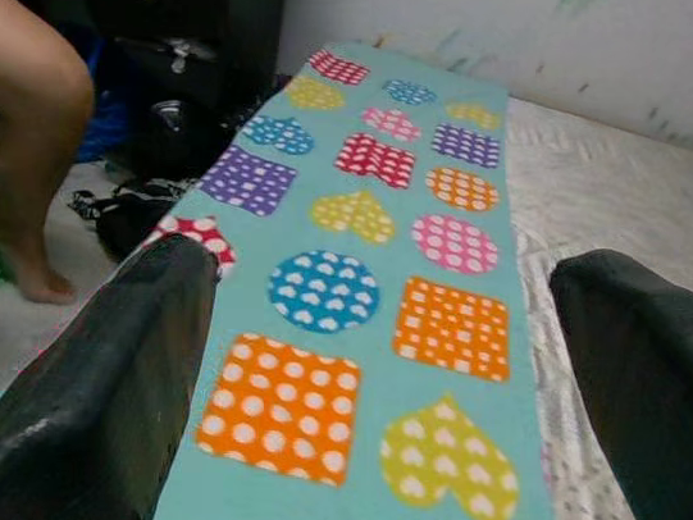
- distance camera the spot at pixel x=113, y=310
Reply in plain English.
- The estimated depth of the spot at pixel x=113, y=310 from the camera is 0.07 metres.
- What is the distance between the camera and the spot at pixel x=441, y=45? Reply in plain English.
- In camera coordinates, the spot at pixel x=441, y=45 has a depth of 1.28 metres.
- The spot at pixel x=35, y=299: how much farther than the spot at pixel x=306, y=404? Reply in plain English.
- The depth of the spot at pixel x=35, y=299 exceeds that of the spot at pixel x=306, y=404 by 0.48 metres.
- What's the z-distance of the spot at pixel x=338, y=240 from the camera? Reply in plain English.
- The distance from the camera to the spot at pixel x=338, y=240 is 0.69 metres.
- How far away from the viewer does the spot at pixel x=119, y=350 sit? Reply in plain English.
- The spot at pixel x=119, y=350 appears at a camera distance of 0.06 metres.
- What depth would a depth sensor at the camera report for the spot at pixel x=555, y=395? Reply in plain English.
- The distance between the lens and the spot at pixel x=555, y=395 is 0.57 metres.
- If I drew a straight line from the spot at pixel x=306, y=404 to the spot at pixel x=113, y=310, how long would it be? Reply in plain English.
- The spot at pixel x=113, y=310 lies at a distance from the spot at pixel x=306, y=404 of about 0.44 metres.
